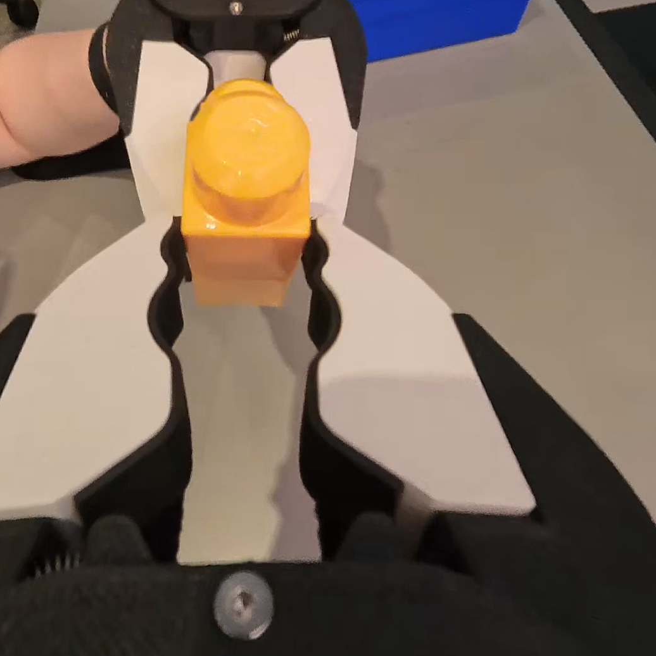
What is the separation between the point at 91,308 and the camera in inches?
3.54

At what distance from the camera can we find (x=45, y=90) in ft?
1.118

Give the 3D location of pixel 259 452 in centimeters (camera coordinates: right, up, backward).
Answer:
(-4.8, -7.7, -34.1)

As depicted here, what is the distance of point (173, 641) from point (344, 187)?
15.4 cm

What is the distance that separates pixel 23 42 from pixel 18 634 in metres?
0.448

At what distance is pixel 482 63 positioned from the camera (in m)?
0.479

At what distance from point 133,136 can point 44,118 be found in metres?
0.264

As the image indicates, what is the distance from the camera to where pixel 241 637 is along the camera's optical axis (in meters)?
0.055

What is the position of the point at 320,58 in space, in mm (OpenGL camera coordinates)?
(-3, 104, -184)

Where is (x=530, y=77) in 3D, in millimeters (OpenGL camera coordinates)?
(181, 232, -470)

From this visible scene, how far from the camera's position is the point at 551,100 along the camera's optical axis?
1.499 feet

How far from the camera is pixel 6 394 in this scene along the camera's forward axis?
0.074 metres

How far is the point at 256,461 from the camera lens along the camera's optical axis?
1.112 ft

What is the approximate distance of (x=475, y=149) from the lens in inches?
17.23

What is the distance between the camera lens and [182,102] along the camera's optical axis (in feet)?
0.560
